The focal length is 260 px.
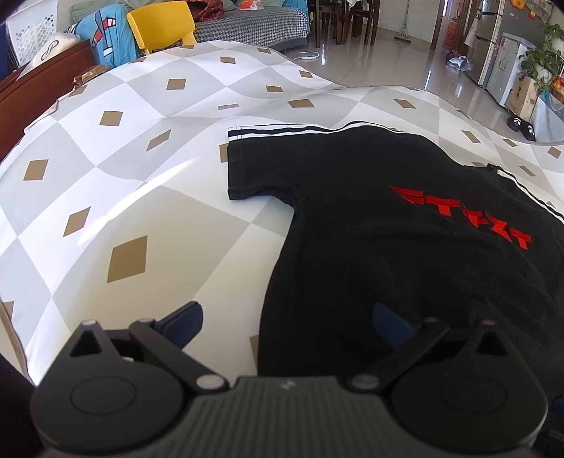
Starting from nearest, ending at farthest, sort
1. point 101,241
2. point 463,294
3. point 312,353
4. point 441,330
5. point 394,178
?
point 441,330, point 312,353, point 463,294, point 101,241, point 394,178

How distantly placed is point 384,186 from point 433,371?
237 mm

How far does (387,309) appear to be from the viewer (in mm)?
118

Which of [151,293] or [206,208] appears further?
[206,208]

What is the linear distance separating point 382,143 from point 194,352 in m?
0.32

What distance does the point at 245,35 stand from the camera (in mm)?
1022

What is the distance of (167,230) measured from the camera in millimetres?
239

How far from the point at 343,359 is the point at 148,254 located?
0.19m

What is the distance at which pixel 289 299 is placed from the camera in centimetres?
18.9

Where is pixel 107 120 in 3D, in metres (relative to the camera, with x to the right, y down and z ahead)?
(-0.359, -0.245, 0.391)

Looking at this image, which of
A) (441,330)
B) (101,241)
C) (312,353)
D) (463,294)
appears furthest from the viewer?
(101,241)

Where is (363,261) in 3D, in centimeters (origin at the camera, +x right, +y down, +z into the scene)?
(6.2, 1.5, 20.8)

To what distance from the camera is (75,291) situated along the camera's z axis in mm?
200

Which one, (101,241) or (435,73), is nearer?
(101,241)

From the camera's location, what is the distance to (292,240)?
215 mm

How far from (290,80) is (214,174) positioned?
0.56 m

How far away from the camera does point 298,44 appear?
5.252 feet

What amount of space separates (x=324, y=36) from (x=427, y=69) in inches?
42.45

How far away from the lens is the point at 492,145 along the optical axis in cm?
46.8

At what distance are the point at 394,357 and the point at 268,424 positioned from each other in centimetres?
4.3

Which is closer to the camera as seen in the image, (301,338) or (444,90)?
(301,338)

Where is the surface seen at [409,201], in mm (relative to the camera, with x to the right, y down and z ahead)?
(129, -45, 257)

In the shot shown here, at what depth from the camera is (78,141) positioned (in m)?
0.35
